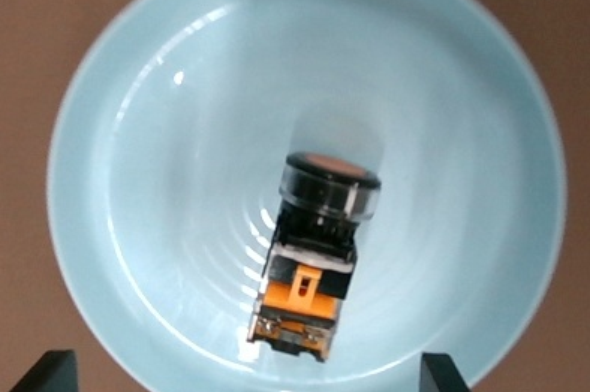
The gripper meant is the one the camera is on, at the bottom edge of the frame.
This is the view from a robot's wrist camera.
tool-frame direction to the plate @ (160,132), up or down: up
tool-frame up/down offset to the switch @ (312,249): up 0.032 m
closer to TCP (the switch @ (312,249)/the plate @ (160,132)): switch
